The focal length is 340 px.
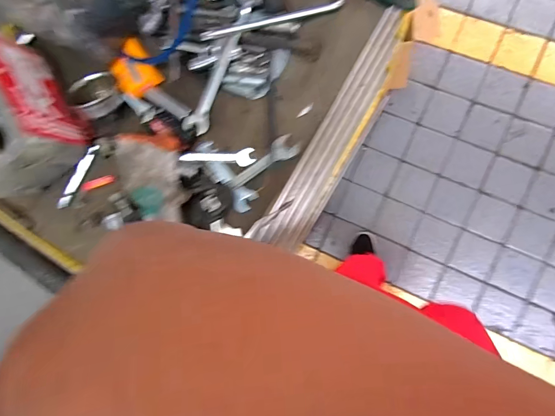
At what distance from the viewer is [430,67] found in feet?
4.224

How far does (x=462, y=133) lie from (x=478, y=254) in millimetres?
459

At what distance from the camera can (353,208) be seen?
52.90 inches

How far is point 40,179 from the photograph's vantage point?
0.432m

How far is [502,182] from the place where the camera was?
1232 millimetres

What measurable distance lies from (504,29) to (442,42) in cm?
22.7

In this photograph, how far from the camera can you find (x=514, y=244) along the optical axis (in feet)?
3.972

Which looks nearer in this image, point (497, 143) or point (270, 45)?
point (270, 45)

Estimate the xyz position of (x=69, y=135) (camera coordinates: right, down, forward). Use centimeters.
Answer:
(-25.3, -8.8, 42.3)

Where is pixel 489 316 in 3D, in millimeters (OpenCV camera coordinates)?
(785, 401, 1234)

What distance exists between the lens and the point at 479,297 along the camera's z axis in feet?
4.080

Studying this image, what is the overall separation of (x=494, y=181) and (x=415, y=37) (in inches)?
23.50

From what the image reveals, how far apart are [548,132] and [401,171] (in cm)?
53.2

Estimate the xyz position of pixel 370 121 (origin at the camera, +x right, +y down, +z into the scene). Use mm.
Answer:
(288, -267, 1041)

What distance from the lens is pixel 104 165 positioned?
46.5 cm

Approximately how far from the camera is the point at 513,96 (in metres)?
1.222

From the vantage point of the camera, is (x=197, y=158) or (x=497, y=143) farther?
(x=497, y=143)

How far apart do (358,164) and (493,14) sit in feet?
2.569

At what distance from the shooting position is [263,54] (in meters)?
0.427

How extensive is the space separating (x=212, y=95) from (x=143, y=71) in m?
0.093
